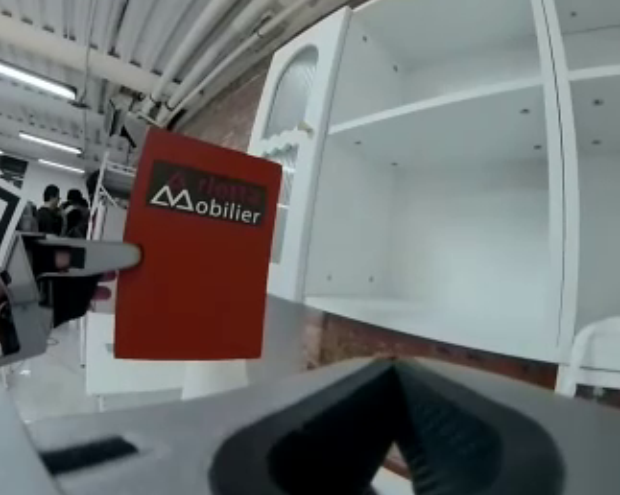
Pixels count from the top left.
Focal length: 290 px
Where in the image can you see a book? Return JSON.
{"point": [194, 250]}
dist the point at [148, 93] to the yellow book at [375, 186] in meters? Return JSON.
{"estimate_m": null}
